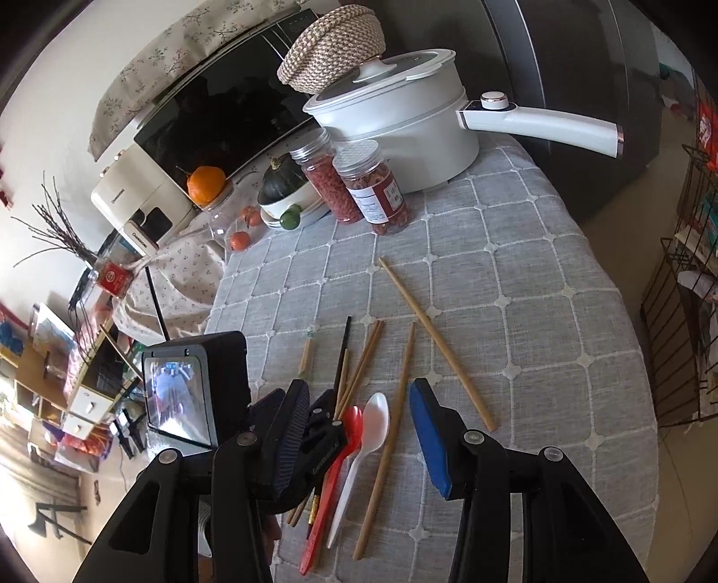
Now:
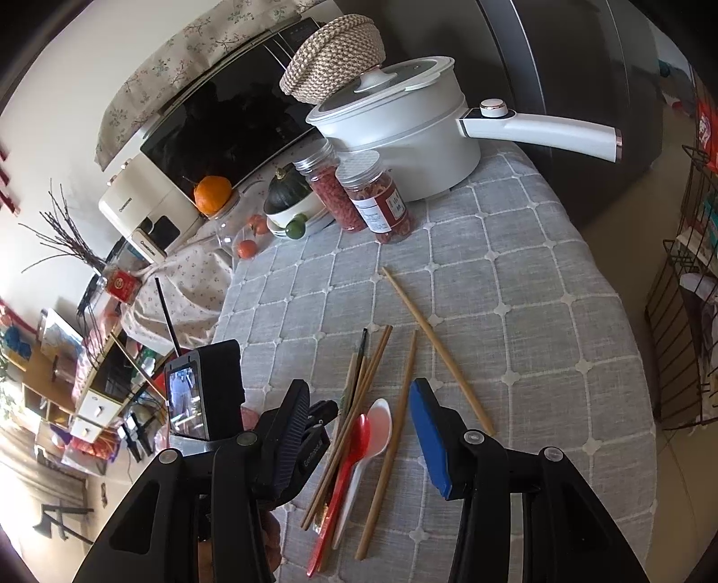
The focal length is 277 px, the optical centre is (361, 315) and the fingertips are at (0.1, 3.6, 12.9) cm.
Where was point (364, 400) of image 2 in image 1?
[360, 393]
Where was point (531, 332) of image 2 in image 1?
[532, 325]
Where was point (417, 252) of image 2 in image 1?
[414, 243]
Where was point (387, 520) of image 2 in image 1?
[385, 519]
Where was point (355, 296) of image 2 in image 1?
[351, 287]
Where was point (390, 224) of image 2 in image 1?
[387, 214]
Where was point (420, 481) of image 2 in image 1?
[419, 478]
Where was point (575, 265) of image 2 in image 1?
[576, 258]
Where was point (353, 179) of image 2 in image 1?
[350, 168]
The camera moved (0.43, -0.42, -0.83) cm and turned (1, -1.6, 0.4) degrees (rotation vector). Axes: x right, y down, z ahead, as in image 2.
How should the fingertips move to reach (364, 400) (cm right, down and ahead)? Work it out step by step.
Match in image 1: (360, 393)
Lens distortion: small
Without the rotation = (360, 393) rotated by (-1, 1.6, -0.4) degrees = (368, 398)
Parallax in x = 368 - 364 = 4 px, too small to triangulate
Depth ~ 27.1 cm
Right of the camera ~ 0.4 cm
Down from the camera ~ 8.6 cm
From the fingertips = (right, down, depth) - fingertips = (0.4, 8.6, 27.1) - (0.1, 3.6, 12.9) = (0.3, 5.0, 14.2) cm
If I closed now, would that point be between the fingertips? no
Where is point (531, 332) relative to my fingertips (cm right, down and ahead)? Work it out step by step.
Match in image 1: (532, 325)
Lens distortion: significant, but it mostly cancels in the depth
Without the rotation = (532, 325) rotated by (-1, 1.6, -0.4) degrees = (543, 329)
Parallax in x = 543 - 531 = 12 px
Pixels from centre = 543 - 361 = 182 px
Depth = (focal length * move right - pixels from centre * move ahead) / parallax = (277 * 0.43 - 182 * (-0.83)) / 12 = (119.11 - (-151.06)) / 12 = 270.17 / 12 = 22.5 cm
Right of the camera ~ 16.0 cm
Down from the camera ~ 1.6 cm
From the fingertips = (right, down, depth) - fingertips = (16.0, 1.6, 22.5) - (0.1, 3.6, 12.9) = (15.9, -2.0, 9.6) cm
If I closed now, would that point be between the fingertips? no
